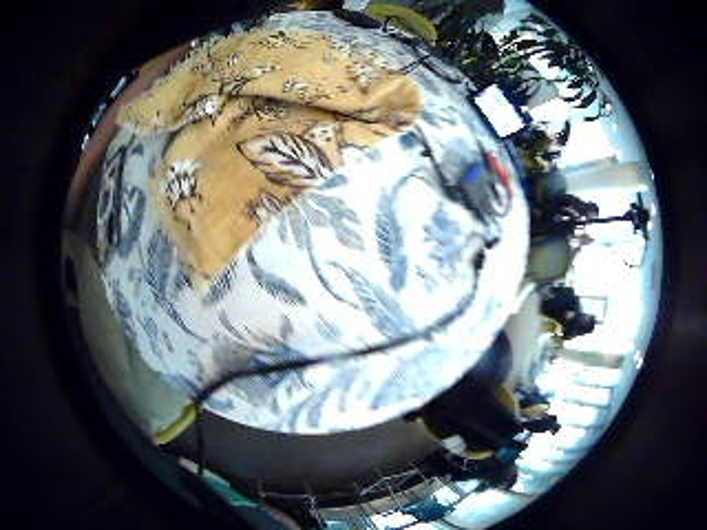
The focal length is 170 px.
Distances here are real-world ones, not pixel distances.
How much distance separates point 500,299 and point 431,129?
29.2 centimetres

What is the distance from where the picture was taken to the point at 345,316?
0.462 ft

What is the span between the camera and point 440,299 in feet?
0.588

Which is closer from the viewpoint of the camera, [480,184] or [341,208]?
[341,208]

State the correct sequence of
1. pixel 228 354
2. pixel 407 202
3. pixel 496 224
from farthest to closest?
pixel 496 224
pixel 407 202
pixel 228 354

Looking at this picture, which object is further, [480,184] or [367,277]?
[480,184]

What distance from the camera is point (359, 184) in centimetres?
14.8

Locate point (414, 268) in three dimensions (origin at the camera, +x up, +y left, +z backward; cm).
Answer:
(-1.4, -5.5, -16.7)

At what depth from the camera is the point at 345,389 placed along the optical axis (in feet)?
0.450

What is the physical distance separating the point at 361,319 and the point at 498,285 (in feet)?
0.799

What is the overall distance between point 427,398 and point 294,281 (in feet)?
0.749

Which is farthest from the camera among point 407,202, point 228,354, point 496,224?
point 496,224

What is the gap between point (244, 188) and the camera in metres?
0.100

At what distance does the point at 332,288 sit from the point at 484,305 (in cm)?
23.1

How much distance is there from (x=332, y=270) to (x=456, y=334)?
18.1cm

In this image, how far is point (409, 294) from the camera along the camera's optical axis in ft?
0.539

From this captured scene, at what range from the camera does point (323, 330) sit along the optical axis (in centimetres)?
13.4

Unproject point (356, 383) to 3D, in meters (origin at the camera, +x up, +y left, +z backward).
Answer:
(-0.126, 0.003, -0.141)

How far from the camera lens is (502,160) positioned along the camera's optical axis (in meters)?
0.266

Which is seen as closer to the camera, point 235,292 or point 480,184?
point 235,292

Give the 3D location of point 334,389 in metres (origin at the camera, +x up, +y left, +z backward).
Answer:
(-0.129, 0.023, -0.134)

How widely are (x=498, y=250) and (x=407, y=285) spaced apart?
7.77 inches

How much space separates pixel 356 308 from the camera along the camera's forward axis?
145 millimetres
